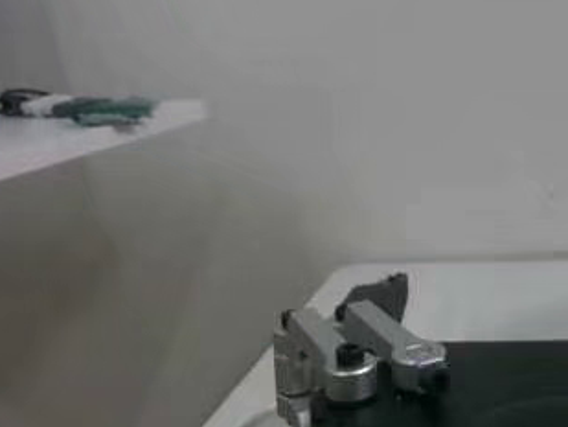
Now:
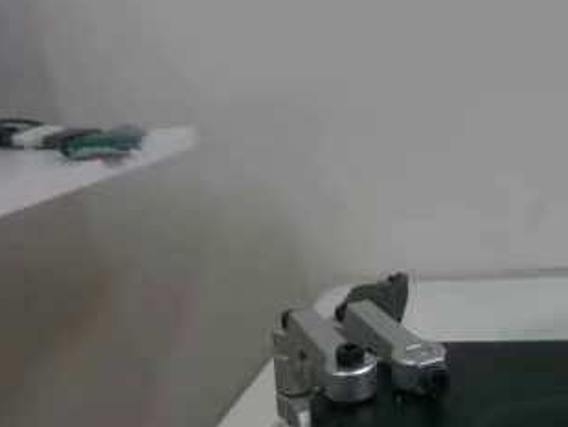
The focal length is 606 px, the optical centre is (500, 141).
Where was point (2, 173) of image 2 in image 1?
[10, 138]
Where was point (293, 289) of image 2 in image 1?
[299, 275]
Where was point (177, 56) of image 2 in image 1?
[188, 31]
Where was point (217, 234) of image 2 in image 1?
[226, 213]
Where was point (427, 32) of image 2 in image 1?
[442, 10]
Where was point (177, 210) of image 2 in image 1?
[185, 188]
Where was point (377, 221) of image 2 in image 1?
[387, 203]
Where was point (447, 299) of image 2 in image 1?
[458, 282]
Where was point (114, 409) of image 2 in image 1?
[119, 388]
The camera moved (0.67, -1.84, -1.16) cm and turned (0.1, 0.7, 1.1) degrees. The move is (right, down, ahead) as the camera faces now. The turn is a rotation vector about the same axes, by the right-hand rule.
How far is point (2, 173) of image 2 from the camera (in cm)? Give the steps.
Match in image 1: (10, 138)
Lens distortion: too large to triangulate
Estimated depth ≈ 43.8 cm
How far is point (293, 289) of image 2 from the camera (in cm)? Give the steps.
Match in image 1: (299, 275)
Lens distortion: small
Without the rotation = (299, 275) rotated by (-0.1, -0.7, -1.1) degrees = (293, 281)
Disparity in y = 281 - 289 = -8 px, too small to triangulate
Estimated depth ≈ 73.2 cm
